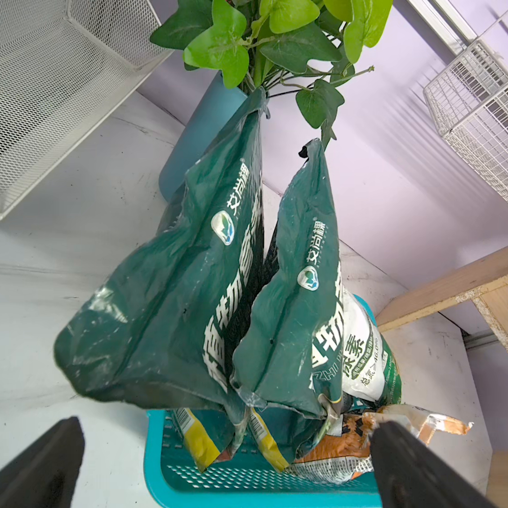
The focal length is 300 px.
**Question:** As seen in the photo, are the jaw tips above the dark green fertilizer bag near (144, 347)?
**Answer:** No.

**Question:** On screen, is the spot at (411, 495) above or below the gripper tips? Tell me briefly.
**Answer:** The spot at (411, 495) appears below the gripper tips in the image.

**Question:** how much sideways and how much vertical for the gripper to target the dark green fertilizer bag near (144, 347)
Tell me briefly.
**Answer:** Approximately 3.3 cm to the left and 1.2 cm up.

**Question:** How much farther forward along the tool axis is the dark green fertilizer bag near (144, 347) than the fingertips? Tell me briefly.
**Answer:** Looks like 2.5 cm.

